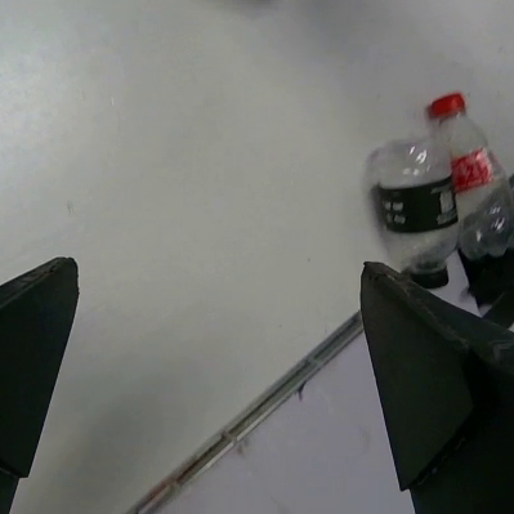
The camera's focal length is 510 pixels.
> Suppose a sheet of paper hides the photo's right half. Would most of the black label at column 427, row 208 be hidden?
yes
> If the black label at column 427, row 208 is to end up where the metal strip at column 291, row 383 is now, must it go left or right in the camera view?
left
